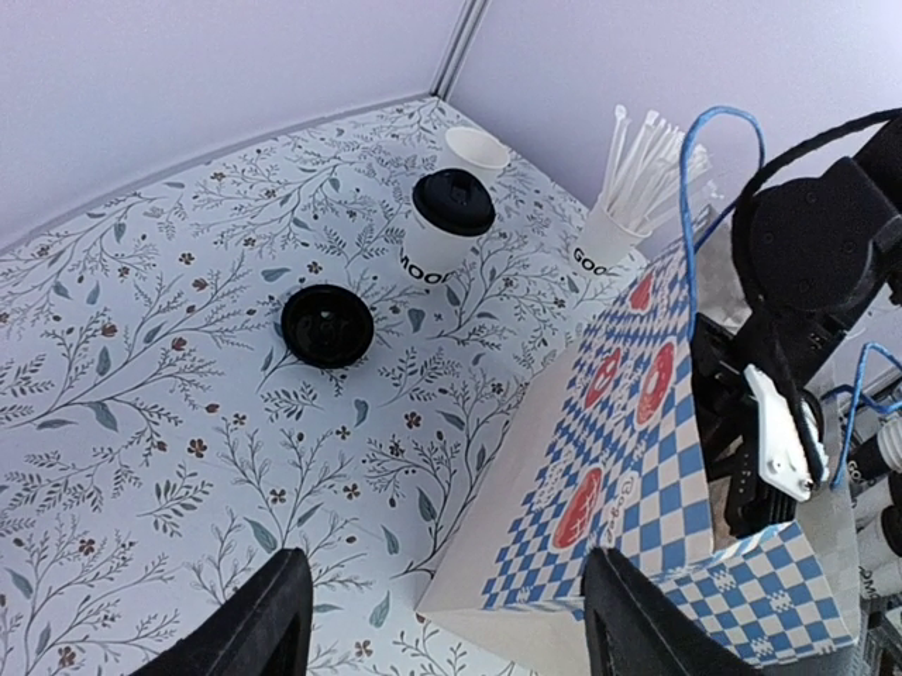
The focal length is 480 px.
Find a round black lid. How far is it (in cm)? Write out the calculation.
Position in the image: (327, 323)
Opposite edges: (282, 326), (372, 326)
Size in the image = 372 - 282 = 90 px
True size ~ 8.7 cm
Depth = focal length * true size / size in the image = 480 * 8.7 / 90 = 46.4 cm
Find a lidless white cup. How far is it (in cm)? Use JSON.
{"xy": [474, 151], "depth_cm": 59.0}
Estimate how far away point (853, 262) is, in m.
0.143
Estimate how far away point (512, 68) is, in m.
0.808
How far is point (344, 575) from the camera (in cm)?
34.1
